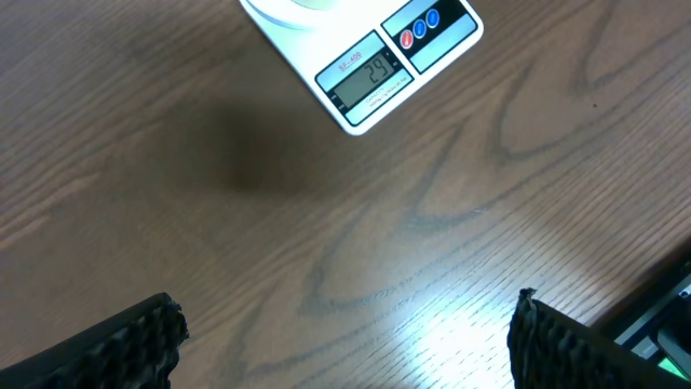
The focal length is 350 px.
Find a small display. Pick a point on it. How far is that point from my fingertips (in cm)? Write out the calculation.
Where the fingertips would meet: at (344, 319), depth ≈ 9.5 cm
Small display: at (375, 70), depth ≈ 29.8 cm
Ahead = object depth − fingertip depth = 29.8 − 9.5 = 20.3 cm
Right of the fingertips ≈ 2.4 cm
Down from the fingertips ≈ -13.9 cm
Total distance = √(ahead² + right² + down²) = √(20.3² + 2.4² + (-13.9)²) = 24.7 cm
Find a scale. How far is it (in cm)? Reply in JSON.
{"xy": [365, 49], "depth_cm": 29.8}
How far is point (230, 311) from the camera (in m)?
0.304
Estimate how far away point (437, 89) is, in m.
0.313
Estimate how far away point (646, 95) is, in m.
0.304
